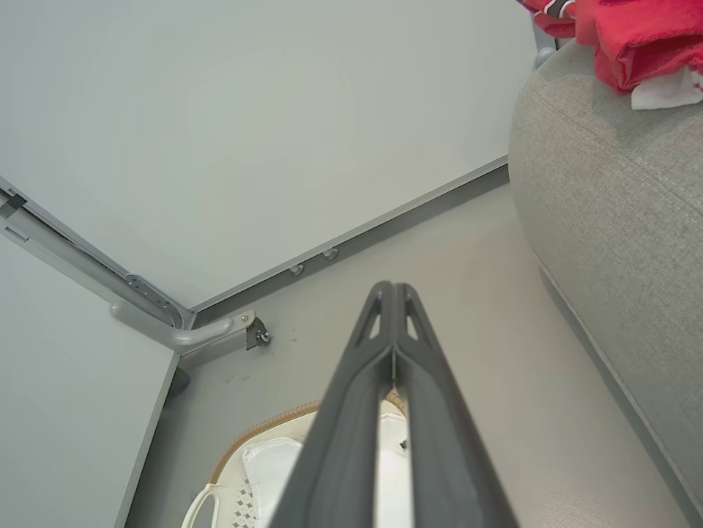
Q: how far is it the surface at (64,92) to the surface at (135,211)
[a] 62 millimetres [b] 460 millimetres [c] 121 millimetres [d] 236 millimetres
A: d
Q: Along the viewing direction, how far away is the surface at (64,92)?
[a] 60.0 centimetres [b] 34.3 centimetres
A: a
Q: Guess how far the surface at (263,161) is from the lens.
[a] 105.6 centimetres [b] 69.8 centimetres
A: b
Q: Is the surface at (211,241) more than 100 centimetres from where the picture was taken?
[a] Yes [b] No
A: b
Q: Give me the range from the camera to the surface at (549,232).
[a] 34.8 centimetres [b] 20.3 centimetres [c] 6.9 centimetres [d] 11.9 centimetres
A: a
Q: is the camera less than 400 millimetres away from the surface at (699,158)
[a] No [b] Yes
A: b
